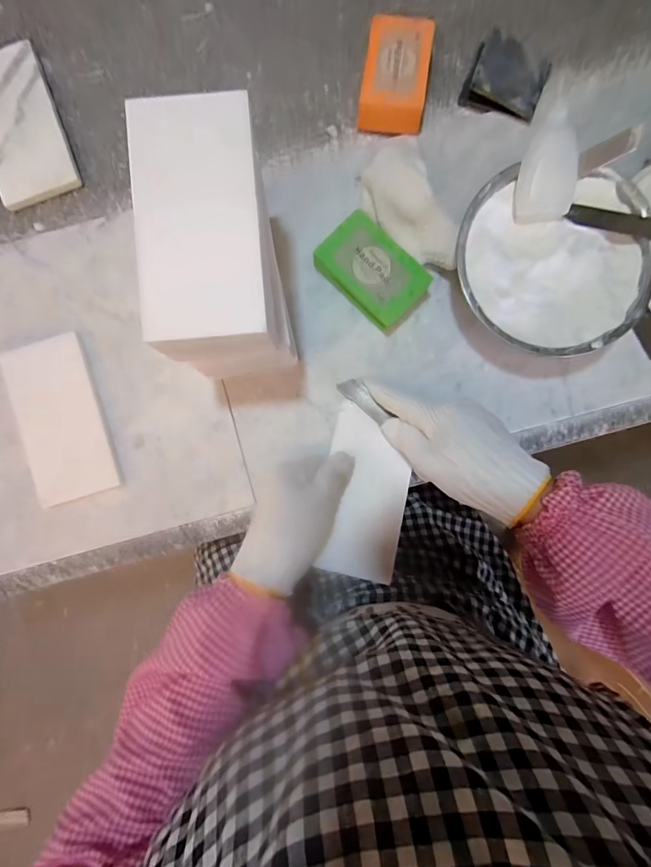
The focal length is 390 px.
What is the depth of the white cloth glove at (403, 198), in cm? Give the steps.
Endpoints: (381, 148), (449, 271)
Physical size ≈ 12.8 cm
Size in the image = √((449 − 381)² + (271 − 148)²) = 141 px
Depth = focal length × physical size / size in the image = 390 × 12.8 / 141 = 35.4 cm
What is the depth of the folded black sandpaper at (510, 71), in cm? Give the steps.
Endpoints: (514, 38), (484, 112)
Physical size ≈ 7.7 cm
Size in the image = √((514 − 484)² + (112 − 38)²) = 80 px
Depth = focal length × physical size / size in the image = 390 × 7.7 / 80 = 37.5 cm
